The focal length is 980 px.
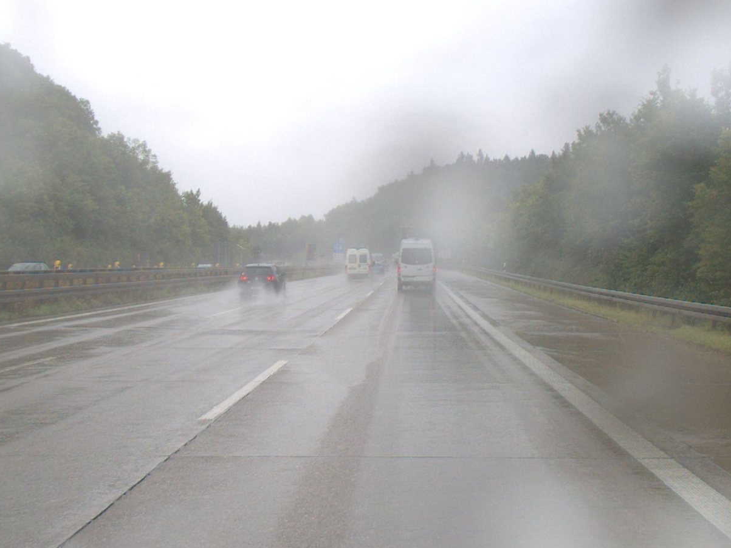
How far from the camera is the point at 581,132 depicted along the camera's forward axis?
236 ft

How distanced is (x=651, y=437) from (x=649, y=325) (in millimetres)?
15495

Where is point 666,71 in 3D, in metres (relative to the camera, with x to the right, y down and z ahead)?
(15.61, -9.97, 49.88)

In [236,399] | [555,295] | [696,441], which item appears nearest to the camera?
[696,441]

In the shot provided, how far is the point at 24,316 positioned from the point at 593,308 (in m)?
17.0

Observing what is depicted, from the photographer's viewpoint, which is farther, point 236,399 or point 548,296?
point 548,296

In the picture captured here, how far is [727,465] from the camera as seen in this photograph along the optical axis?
24.0ft

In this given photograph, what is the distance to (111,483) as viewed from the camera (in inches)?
266

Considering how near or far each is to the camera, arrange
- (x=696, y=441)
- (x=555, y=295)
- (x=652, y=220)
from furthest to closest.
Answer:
(x=652, y=220)
(x=555, y=295)
(x=696, y=441)

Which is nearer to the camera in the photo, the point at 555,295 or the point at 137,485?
the point at 137,485

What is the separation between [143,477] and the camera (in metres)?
6.91

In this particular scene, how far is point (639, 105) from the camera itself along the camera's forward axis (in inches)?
1870

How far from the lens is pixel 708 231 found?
3175 centimetres

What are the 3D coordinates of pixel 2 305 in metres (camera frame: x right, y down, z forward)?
(-10.00, 0.84, 27.74)

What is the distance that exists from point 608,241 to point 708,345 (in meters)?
34.0

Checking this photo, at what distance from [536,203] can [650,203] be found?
35436 mm

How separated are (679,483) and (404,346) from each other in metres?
42.6

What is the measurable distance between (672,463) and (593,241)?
48.4 m

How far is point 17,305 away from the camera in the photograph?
27.2 m

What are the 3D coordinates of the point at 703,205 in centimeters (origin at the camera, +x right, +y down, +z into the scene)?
(1156, -224, 3292)

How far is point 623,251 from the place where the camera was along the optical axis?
1852 inches

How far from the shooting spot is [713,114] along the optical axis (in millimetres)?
36772

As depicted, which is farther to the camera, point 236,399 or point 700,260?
point 700,260
